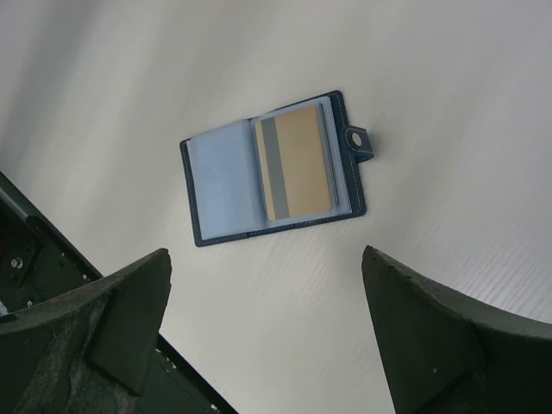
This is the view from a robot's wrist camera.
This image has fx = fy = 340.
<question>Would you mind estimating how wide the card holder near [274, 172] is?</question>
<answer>approx. 10.0cm</answer>
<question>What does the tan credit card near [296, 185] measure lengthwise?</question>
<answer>approx. 8.6cm</answer>
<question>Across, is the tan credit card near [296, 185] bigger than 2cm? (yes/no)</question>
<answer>yes</answer>
